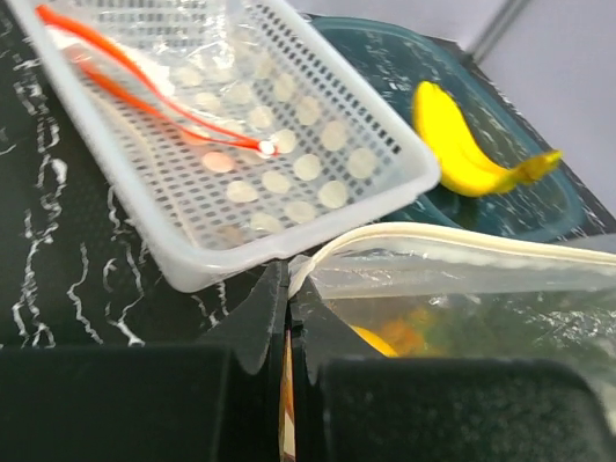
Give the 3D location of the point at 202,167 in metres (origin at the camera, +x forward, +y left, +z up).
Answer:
(0.420, 0.099, 0.060)

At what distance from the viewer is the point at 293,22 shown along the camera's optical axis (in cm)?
46.1

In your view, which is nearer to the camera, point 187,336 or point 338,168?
point 187,336

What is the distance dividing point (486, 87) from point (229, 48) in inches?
21.45

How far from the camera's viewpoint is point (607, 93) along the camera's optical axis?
755 millimetres

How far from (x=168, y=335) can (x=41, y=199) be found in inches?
5.80

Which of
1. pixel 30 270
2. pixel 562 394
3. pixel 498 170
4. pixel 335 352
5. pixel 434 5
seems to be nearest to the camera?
pixel 562 394

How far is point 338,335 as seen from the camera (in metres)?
0.094

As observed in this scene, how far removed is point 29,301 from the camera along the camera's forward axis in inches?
11.56

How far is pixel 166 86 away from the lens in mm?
416

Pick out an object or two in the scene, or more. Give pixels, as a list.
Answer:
- pale zipper (479, 246)

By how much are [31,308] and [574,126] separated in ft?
2.834

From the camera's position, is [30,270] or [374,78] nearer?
[30,270]

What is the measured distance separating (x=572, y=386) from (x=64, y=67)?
33.3cm

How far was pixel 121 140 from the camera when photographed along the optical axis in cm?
40.0

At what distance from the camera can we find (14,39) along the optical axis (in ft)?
1.423

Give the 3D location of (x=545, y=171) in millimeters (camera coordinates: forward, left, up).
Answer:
(471, -247, 61)

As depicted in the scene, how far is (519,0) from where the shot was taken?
2.809 ft
